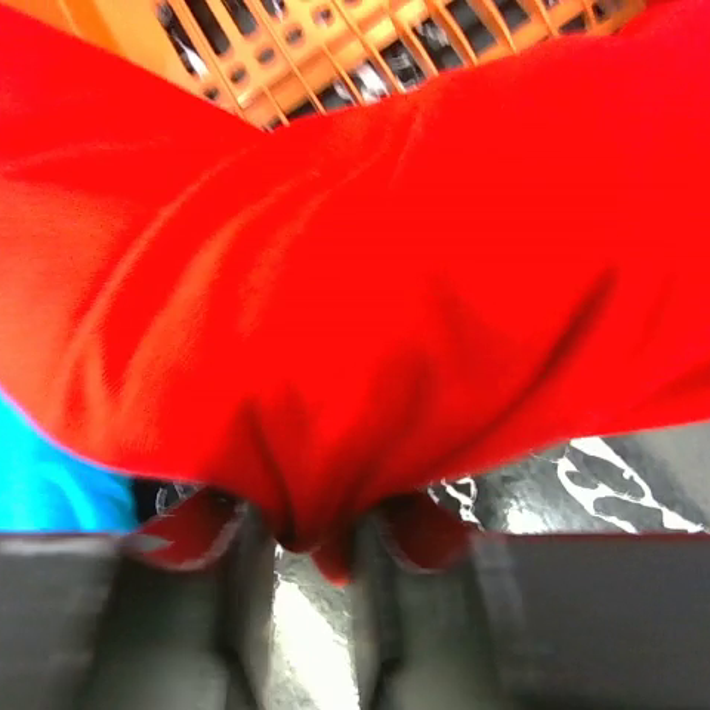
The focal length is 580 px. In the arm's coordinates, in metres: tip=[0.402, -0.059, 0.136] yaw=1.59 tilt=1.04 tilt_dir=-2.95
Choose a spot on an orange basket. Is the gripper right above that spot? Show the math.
Orange basket: pixel (271, 59)
Going straight down, the gripper lands at: (308, 436)
Offset right in the picture ≈ -0.044 m
Offset up in the picture ≈ 0.176 m
Picture right, in the arm's axes = (cos(yaw), sin(yaw)) = (cos(1.59), sin(1.59)) = (-0.019, 1.000)
Picture up, in the arm's axes = (-sin(yaw), cos(yaw)) = (-1.000, -0.019)
Move = offset right × picture right + offset up × picture up = -0.044 × (-0.019, 1.000) + 0.176 × (-1.000, -0.019) = (-0.175, -0.047) m
Target = tip + move = (0.402, -0.059) + (-0.175, -0.047) = (0.227, -0.106) m
Length of the move = √((-0.175)² + (-0.047)²) = 0.181 m
Lined up (within 0.02 m)? 0.181 ≥ 0.02, so no
